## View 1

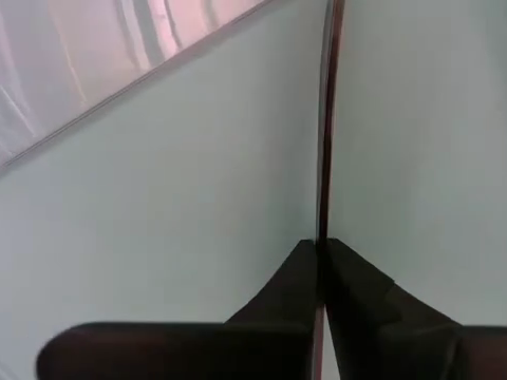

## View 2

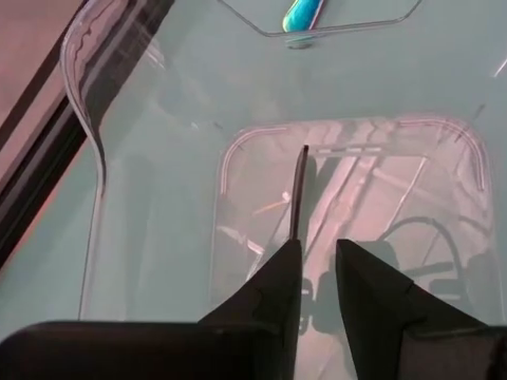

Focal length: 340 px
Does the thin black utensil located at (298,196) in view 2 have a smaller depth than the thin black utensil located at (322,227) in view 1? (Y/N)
N.
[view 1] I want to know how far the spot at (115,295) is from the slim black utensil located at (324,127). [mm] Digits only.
85
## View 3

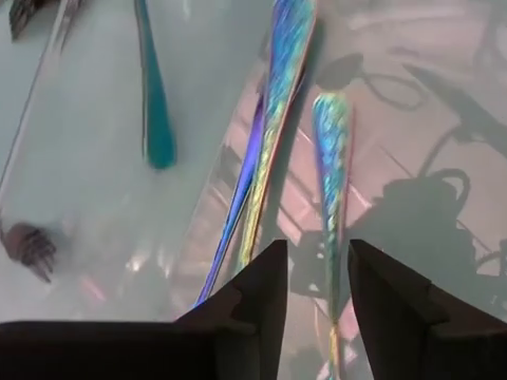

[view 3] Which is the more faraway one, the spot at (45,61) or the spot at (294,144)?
spot at (45,61)
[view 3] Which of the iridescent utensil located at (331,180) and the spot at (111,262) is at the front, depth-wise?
iridescent utensil located at (331,180)
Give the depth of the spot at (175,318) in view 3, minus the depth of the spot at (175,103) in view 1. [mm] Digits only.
70
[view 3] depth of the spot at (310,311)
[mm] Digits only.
141
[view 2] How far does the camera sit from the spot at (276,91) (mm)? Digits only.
207
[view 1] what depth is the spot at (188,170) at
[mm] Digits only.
104
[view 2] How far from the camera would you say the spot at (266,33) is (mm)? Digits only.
217
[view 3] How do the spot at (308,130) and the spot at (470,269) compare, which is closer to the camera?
spot at (470,269)
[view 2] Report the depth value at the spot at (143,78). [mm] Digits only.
238
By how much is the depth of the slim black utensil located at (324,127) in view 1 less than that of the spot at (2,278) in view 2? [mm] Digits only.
142
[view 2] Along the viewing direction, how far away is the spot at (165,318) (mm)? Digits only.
198
